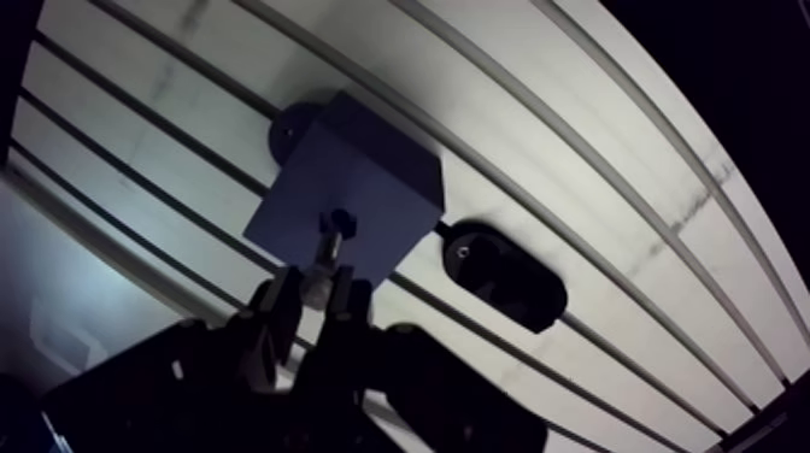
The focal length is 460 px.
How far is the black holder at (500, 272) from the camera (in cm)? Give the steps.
True size ≈ 4.5 cm
Edge pixels: (480, 298), (518, 245)
Apparent size = √((518 − 480)² + (298 − 245)²) = 65 px
Distance from the camera = focal length × true size / apparent size = 460 × 4.5 / 65 = 31.8 cm
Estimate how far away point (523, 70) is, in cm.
24.7
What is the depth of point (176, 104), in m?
0.265
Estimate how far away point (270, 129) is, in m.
0.262
